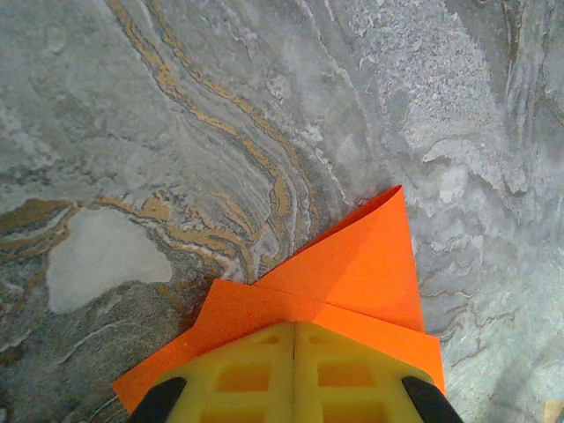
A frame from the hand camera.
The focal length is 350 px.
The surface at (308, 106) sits 0.090 m from the camera.
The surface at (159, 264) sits 0.070 m from the camera.
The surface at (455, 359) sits 0.168 m from the camera.
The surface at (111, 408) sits 0.067 m from the camera.
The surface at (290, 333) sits 0.082 m from the camera.
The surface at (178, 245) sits 0.072 m from the camera.
